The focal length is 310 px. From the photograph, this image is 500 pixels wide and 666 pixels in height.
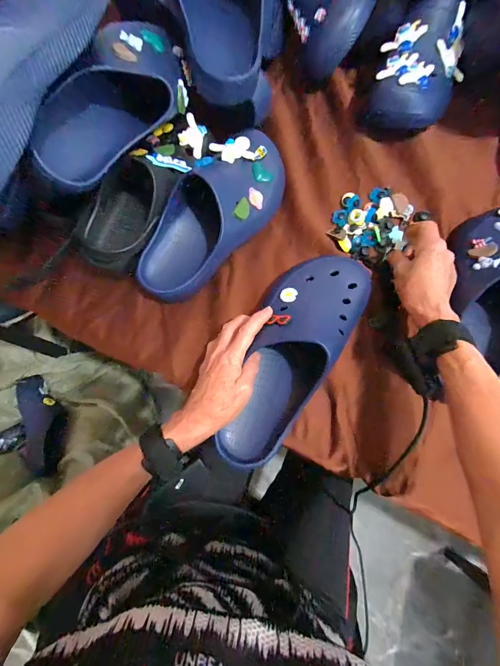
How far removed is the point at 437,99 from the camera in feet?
1.453

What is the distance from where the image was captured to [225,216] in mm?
391

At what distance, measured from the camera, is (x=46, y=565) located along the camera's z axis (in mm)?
270

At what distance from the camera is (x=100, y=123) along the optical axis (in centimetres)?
35.6

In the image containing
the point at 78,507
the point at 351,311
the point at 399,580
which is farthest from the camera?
the point at 399,580

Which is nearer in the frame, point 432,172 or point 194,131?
point 194,131

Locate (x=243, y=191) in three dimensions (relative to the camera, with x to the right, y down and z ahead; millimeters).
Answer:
(-8, -189, 411)

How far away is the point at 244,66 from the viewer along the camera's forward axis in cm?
39.8

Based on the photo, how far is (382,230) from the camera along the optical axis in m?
0.453

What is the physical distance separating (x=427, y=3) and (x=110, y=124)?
1.533ft

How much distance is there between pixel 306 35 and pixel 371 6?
93 mm

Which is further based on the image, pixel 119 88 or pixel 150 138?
pixel 150 138

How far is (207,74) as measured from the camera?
15.26 inches

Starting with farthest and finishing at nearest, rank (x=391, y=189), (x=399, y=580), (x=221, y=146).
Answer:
(x=399, y=580)
(x=391, y=189)
(x=221, y=146)

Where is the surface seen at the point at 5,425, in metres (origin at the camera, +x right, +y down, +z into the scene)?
(-0.669, 0.253, 0.843)

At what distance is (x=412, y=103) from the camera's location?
0.439m

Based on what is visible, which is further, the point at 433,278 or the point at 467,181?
the point at 467,181

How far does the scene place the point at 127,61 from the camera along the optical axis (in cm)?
35.7

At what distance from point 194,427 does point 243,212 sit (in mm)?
276

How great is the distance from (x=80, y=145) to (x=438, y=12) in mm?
519

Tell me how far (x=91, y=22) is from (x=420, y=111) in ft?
1.412

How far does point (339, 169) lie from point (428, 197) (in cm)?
14.3

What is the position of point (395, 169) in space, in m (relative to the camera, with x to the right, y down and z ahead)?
(0.228, -0.256, 0.482)
